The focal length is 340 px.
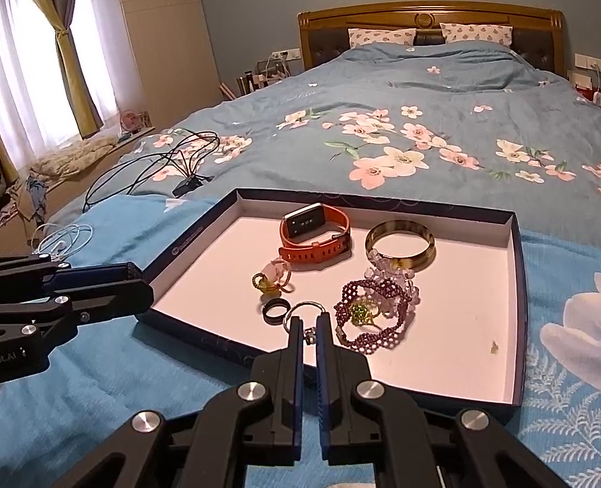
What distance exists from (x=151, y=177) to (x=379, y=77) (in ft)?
3.083

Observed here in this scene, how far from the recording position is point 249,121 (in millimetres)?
1113

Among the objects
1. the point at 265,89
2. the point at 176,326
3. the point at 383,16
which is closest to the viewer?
the point at 176,326

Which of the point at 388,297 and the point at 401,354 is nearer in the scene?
the point at 401,354

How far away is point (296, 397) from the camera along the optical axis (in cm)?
8.1

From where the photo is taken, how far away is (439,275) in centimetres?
25.5

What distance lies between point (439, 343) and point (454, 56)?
1799mm

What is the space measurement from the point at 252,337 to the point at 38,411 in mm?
205

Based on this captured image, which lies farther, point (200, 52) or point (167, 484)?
point (200, 52)

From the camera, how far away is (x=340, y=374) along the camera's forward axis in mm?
89

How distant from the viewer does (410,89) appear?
3.468 ft

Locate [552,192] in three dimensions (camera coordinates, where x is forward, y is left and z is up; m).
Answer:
(0.461, -0.436, 0.090)

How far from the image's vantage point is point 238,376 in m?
0.215

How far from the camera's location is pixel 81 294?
13.8cm

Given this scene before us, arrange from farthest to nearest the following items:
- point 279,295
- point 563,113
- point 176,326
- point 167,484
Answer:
1. point 563,113
2. point 279,295
3. point 176,326
4. point 167,484

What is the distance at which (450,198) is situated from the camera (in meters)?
0.465

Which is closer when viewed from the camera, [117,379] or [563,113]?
[117,379]

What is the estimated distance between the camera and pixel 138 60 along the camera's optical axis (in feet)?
6.694

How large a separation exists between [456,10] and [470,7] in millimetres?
91

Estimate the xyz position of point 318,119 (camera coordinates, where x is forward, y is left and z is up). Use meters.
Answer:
(0.781, -0.044, 0.301)

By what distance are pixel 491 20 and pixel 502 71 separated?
1.806 ft

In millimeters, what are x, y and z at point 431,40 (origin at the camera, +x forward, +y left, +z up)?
(1648, -781, 1226)

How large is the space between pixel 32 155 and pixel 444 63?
2.657 meters
